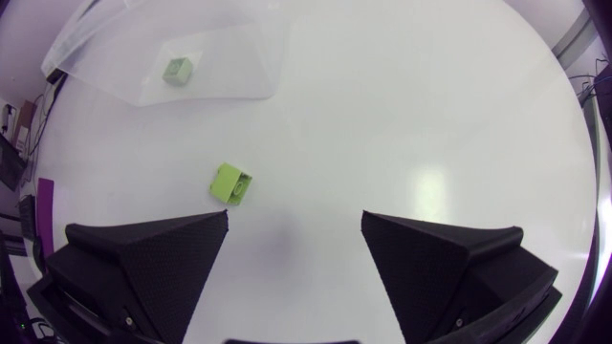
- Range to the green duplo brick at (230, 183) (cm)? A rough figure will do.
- Around 18 cm.
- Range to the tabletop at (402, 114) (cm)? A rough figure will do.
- Around 21 cm.
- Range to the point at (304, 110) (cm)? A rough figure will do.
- Around 22 cm.
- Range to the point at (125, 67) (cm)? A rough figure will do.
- Around 14 cm.
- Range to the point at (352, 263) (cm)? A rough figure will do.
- Around 18 cm.
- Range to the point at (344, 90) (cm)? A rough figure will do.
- Around 22 cm.
